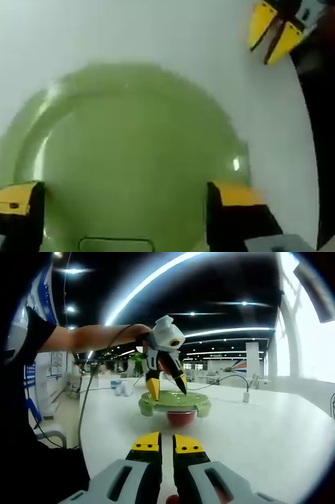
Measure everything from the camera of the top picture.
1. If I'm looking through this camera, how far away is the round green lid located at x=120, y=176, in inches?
Roughly 4.8 inches.
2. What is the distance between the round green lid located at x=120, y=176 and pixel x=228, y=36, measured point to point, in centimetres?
approx 22.9 centimetres
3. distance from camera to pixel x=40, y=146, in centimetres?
The camera is 11.6 centimetres from pixel x=40, y=146.
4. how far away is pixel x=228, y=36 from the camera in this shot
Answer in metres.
Close to 0.264 metres.
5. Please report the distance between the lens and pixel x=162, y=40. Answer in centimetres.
I'd estimate 24.4 centimetres.
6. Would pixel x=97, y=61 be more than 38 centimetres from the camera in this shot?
no
